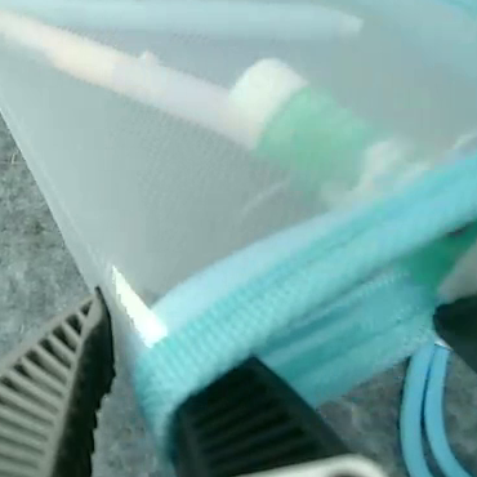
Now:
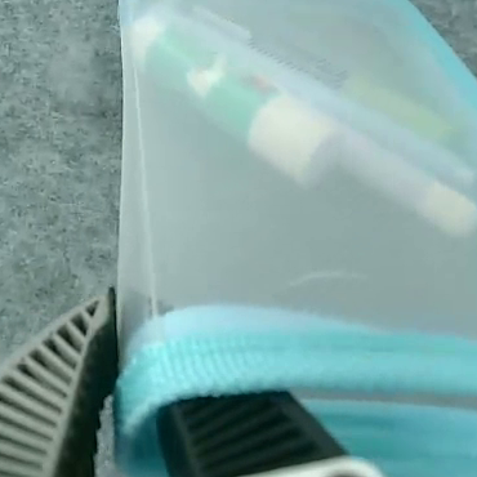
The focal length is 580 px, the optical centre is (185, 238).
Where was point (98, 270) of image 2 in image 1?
out of view
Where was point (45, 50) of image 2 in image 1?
out of view
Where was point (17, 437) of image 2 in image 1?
on the gripper
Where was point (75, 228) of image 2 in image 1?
out of view
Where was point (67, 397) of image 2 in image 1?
on the gripper
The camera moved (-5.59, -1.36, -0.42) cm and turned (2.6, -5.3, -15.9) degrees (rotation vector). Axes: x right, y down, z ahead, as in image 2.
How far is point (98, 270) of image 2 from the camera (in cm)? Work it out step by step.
Match in image 1: out of view, so can't triangulate
Depth by eye ~ 19.2 cm
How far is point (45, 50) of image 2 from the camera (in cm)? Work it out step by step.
Match in image 1: out of view, so can't triangulate
Depth by eye ~ 22.4 cm
